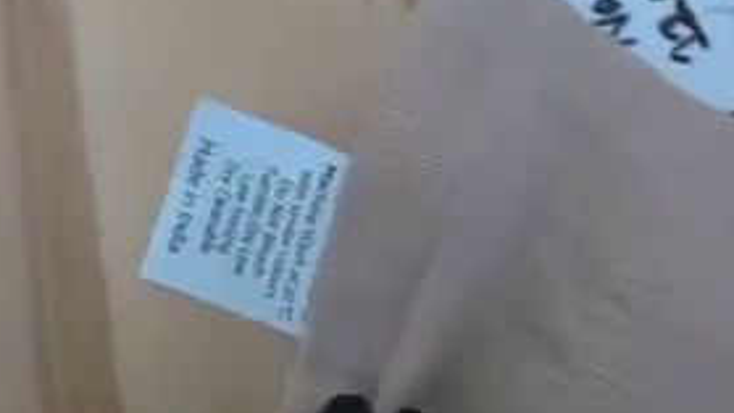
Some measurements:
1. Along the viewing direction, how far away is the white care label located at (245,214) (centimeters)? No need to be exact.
10
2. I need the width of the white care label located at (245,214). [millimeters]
21
